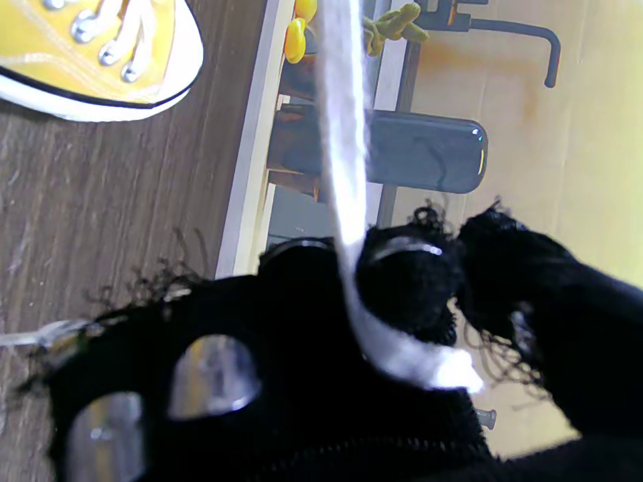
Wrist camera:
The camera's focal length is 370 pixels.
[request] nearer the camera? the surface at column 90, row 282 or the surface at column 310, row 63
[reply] surface at column 90, row 282
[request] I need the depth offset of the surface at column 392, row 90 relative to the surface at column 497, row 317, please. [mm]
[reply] 394
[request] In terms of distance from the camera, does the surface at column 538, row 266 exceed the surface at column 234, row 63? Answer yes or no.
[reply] No
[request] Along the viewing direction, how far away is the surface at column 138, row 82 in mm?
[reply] 165
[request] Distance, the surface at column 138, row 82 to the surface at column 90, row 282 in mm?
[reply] 138
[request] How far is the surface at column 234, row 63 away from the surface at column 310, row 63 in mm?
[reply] 104
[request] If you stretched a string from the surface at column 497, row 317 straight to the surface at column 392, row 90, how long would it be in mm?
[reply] 445
